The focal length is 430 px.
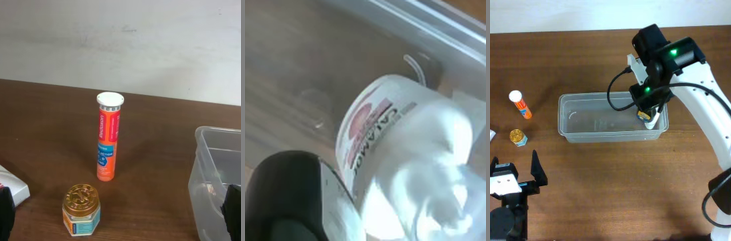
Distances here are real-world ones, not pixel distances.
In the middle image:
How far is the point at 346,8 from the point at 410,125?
10.8cm

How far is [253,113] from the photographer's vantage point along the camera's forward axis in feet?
0.850

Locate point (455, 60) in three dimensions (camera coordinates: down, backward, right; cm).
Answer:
(-3.4, -27.0, 5.1)

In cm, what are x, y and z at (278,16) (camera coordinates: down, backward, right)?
(-6.0, -25.0, -5.0)

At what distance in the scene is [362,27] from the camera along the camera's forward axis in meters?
0.258

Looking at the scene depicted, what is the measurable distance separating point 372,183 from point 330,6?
0.403ft

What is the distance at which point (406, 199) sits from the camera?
0.513ft

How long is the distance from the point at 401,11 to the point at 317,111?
0.074 m

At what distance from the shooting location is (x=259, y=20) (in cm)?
24.9

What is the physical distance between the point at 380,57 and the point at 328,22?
0.121 ft

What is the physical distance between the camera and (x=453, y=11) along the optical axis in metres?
0.264

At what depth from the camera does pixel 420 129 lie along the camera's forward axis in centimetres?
17.2

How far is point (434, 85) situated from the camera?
271 mm

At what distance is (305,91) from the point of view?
0.856ft

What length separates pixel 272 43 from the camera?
0.829 ft

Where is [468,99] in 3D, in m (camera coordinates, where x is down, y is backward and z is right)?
(-0.012, -0.275, 0.059)

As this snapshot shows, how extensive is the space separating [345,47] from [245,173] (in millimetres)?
100
